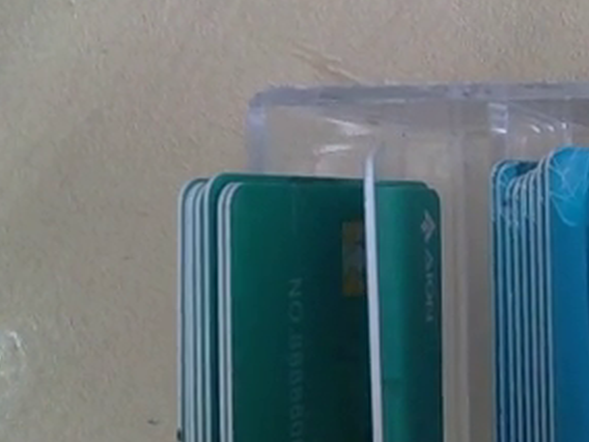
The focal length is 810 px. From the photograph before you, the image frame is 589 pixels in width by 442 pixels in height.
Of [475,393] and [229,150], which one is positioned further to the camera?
[229,150]

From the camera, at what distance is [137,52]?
188 millimetres

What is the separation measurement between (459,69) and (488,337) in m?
0.07

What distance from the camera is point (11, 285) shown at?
0.651 ft

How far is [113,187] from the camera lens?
0.624 feet

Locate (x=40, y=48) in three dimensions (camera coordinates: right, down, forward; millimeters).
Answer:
(-59, -41, 195)

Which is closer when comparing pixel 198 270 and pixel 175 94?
pixel 198 270

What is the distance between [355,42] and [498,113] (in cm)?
6.9

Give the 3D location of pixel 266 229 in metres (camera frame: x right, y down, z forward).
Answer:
(-0.003, 0.001, 0.102)

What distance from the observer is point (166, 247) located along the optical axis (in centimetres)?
18.6

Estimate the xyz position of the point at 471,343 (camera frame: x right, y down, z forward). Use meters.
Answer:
(0.025, 0.017, 0.110)

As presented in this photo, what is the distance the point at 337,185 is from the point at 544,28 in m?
0.08

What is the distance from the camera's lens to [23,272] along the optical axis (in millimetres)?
197

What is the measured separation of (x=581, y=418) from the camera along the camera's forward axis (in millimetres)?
106

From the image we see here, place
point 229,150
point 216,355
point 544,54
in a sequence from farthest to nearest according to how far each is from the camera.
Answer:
point 229,150 > point 544,54 > point 216,355

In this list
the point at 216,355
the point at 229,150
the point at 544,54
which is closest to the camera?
the point at 216,355

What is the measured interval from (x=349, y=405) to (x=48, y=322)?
0.356 ft

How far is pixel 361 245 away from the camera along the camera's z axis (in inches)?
4.39

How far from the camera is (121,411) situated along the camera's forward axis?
19.0cm

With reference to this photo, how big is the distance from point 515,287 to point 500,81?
0.07m

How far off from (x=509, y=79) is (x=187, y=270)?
0.09 m

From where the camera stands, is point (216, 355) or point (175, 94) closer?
point (216, 355)

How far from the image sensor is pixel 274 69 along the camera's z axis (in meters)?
0.18
